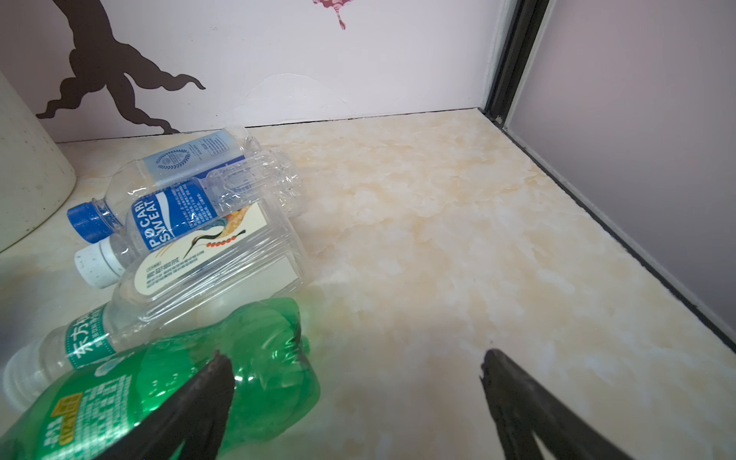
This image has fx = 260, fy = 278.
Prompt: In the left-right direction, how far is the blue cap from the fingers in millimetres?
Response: 221 left

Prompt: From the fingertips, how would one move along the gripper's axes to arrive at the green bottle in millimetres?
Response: 102 left, 20 down and 1 forward

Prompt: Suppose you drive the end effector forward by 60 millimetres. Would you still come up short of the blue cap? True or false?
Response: true

